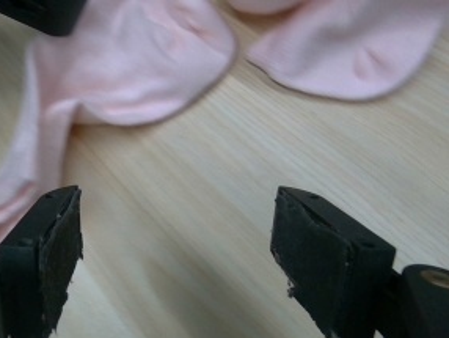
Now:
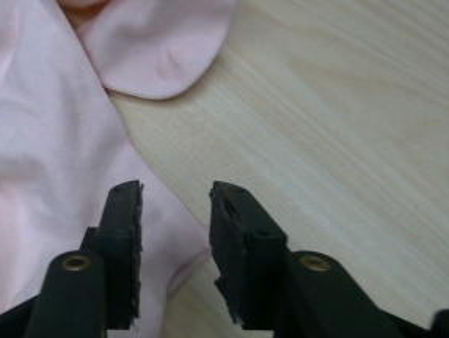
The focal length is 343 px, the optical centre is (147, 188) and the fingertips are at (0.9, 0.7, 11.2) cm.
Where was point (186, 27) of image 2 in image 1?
[392, 25]
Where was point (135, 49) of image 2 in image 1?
[330, 50]
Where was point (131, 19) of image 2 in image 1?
[334, 20]
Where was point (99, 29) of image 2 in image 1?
[296, 31]
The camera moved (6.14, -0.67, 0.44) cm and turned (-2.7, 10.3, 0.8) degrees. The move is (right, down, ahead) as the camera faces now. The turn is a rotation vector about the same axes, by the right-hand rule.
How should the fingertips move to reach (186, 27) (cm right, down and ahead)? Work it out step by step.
Match in image 1: (392, 25)
Lens distortion: small
With the camera's turn undone = (392, 25) rotated by (2.7, -10.3, -0.8) degrees = (311, 20)
Disparity in x = 311 - 186 = 125 px
Pixels from centre = 311 - 147 = 164 px
Depth = (focal length * move right - pixels from centre * move ahead) / disparity = (343 * 6.14 - 164 * 0.44) / 125 = (2106.02 - 72.16) / 125 = 2033.86 / 125 = 16.3 cm
Right of the camera = (x - centre x) * depth / focal length = (186 - 147) * 16.3 / 343 = 1.9 cm
Down from the camera = (y - centre y) * depth / focal length = (27 - 188) * 16.3 / 343 = -7.7 cm
From the fingertips = (right, down, depth) - fingertips = (1.9, -7.7, 16.3) - (0.9, 0.7, 11.2) = (1.0, -8.4, 5.1) cm
Between the fingers? no
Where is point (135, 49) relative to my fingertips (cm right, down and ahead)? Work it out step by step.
Match in image 1: (330, 50)
Lens distortion: small
With the camera's turn undone = (330, 50) rotated by (2.7, -10.3, -0.8) degrees = (258, 40)
Disparity in x = 258 - 135 = 123 px
Pixels from centre = 258 - 147 = 111 px
Depth = (focal length * move right - pixels from centre * move ahead) / disparity = (343 * 6.14 - 111 * 0.44) / 123 = (2106.02 - 48.84) / 123 = 2057.18 / 123 = 16.7 cm
Right of the camera = (x - centre x) * depth / focal length = (135 - 147) * 16.7 / 343 = -0.6 cm
Down from the camera = (y - centre y) * depth / focal length = (49 - 188) * 16.7 / 343 = -6.8 cm
From the fingertips = (right, down, depth) - fingertips = (-0.6, -6.8, 16.7) - (0.9, 0.7, 11.2) = (-1.5, -7.5, 5.5) cm
Between the fingers? no
